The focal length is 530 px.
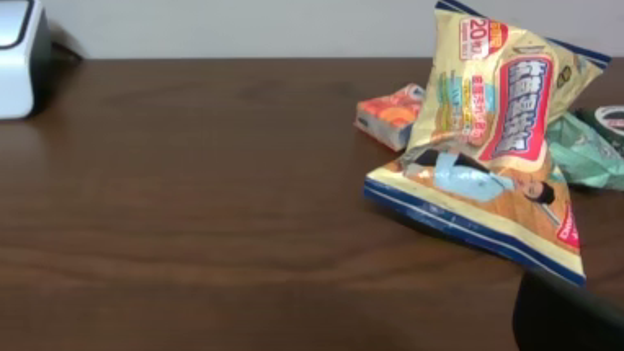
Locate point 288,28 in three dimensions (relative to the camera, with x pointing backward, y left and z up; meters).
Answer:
(-0.590, 0.028, 0.166)

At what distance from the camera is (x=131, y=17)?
0.556m

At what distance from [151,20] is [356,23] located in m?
0.230

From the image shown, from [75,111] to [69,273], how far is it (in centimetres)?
21.7

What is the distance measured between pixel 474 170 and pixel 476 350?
104mm

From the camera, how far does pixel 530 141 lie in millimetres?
353

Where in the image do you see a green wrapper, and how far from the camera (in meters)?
(595,157), 0.407 meters

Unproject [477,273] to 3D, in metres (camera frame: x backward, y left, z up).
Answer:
(-0.353, -0.100, -0.060)

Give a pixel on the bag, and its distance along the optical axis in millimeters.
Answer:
(502, 126), 376 millimeters

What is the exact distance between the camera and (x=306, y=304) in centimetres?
31.8

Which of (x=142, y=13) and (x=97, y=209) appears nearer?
(x=97, y=209)

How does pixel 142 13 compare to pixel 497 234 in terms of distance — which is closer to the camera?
pixel 497 234

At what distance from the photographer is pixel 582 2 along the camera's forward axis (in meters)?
0.620

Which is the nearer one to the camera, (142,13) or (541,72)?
(541,72)

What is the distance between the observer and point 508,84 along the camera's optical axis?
385mm

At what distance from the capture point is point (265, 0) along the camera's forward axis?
566 mm

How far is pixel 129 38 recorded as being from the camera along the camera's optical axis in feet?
1.873

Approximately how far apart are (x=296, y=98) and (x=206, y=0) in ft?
0.499

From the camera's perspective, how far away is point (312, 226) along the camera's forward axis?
1.231 ft
